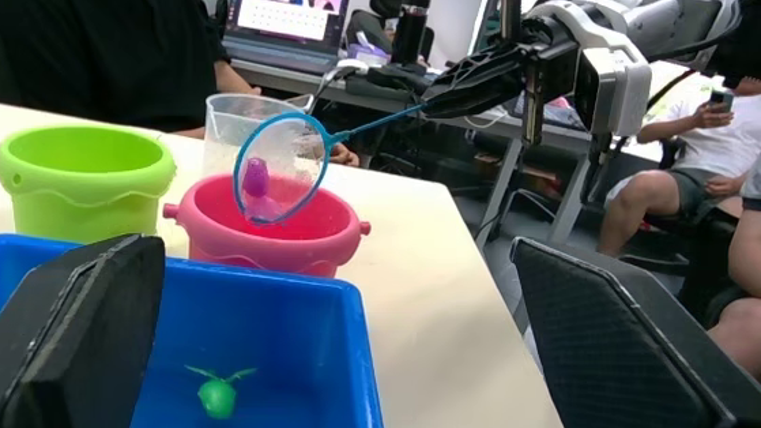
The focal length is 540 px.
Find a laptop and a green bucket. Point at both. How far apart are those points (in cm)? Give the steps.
Laptop: at (287, 18), depth ~ 138.8 cm
Green bucket: at (82, 183), depth ~ 32.6 cm
Difference in the image plane ~ 51.2 cm
Depth difference = 138.8 - 32.6 = 106.2 cm
Total distance = sqrt(difference in the image plane**2 + depth difference**2) = sqrt(51.2**2 + 106.2**2) = 117.9 cm
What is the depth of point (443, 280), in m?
0.459
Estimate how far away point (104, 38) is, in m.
0.857
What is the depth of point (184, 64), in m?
0.964
